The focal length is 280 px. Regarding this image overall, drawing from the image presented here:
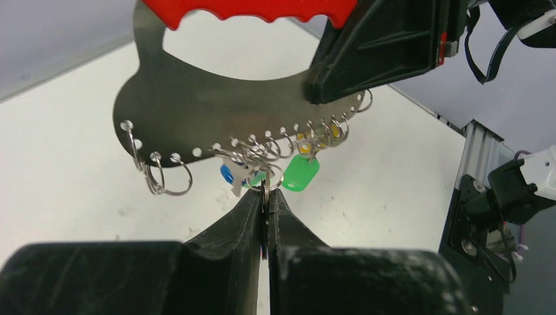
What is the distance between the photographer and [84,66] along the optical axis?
496mm

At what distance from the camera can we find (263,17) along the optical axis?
0.428ft

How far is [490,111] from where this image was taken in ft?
2.320

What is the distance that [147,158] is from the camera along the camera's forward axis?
0.121 metres

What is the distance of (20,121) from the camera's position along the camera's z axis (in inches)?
16.33

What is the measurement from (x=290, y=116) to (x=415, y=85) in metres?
0.736

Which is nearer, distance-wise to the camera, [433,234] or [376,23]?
[376,23]

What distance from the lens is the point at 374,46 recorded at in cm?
15.9

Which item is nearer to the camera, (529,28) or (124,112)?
(124,112)

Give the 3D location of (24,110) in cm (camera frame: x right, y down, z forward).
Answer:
(-38.1, -7.6, 42.4)

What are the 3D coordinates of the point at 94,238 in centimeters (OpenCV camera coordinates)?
(-23.4, 10.0, 36.2)

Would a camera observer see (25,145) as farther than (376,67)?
Yes

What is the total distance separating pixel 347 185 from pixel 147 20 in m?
0.464

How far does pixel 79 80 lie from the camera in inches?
18.82

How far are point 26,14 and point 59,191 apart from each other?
0.262 metres

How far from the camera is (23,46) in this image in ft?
1.402

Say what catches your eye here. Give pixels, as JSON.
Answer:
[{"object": "keys", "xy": [237, 176]}, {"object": "small wire ring", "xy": [265, 178]}]

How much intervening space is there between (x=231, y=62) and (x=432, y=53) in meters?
0.497
